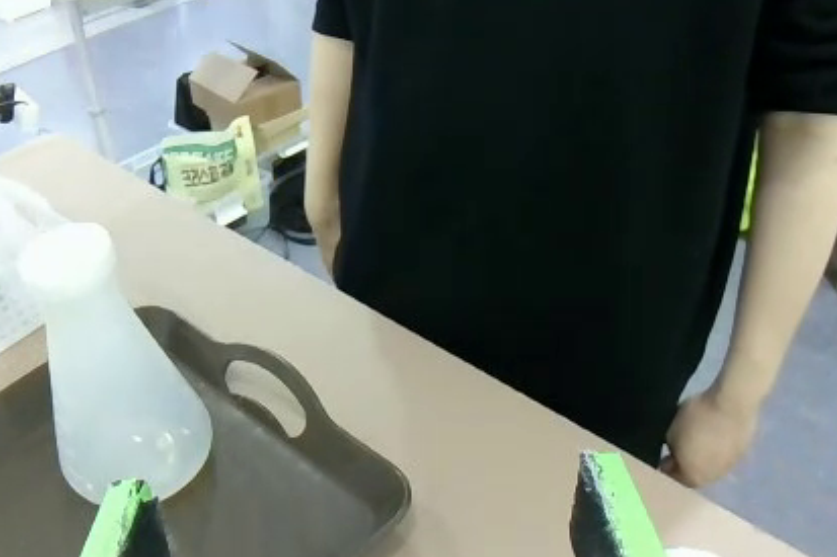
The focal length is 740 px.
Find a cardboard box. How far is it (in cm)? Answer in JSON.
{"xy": [254, 86], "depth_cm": 224.0}
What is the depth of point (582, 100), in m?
0.407
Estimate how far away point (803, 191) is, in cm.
42.5
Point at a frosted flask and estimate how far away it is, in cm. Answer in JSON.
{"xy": [132, 418], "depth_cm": 41.3}
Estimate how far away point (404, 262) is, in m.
0.563
